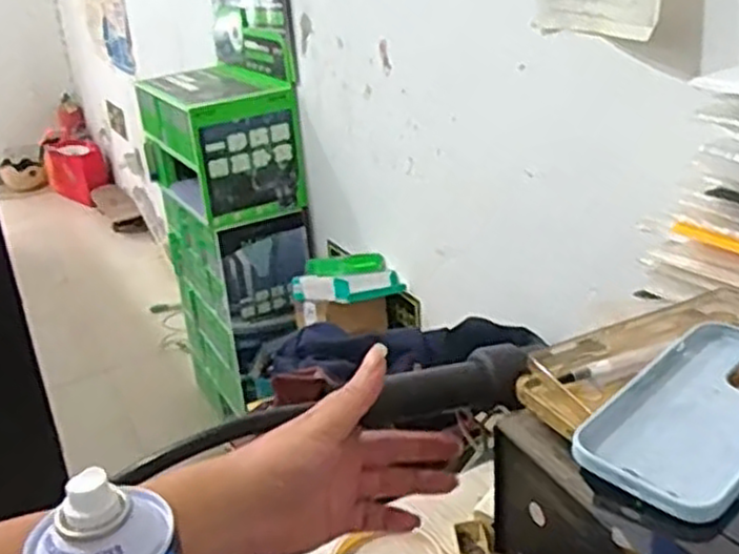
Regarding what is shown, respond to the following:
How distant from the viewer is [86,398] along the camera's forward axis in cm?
221.0

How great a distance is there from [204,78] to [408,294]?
2.789 feet

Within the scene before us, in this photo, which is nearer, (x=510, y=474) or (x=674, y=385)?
(x=674, y=385)

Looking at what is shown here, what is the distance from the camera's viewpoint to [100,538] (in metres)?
0.318

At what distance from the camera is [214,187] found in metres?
1.631

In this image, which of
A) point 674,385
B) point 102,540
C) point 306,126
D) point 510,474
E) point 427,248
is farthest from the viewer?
point 306,126

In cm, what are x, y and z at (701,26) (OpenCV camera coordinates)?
(30.4, -23.0, 72.6)

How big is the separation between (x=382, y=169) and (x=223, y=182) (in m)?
0.419

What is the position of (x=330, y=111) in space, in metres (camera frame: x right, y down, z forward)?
(-0.075, -0.317, 1.483)

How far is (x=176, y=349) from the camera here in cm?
246.1

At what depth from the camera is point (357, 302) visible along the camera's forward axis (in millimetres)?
1389

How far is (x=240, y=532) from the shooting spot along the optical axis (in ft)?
1.453

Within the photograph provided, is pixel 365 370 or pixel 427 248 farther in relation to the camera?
pixel 427 248

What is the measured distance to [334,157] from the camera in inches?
60.23

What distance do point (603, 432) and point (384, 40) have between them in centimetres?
95.9

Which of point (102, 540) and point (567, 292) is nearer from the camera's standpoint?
point (102, 540)

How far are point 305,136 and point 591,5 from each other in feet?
2.787

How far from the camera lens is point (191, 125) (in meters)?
1.544

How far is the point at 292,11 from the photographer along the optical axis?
1.520 meters

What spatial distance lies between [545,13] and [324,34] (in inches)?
24.41

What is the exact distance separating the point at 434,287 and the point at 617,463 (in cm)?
91.9

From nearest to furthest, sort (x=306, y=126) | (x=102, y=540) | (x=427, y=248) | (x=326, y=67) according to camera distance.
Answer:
(x=102, y=540) < (x=427, y=248) < (x=326, y=67) < (x=306, y=126)

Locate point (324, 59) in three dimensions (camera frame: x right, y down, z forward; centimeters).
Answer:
(-8.7, -41.4, 146.6)
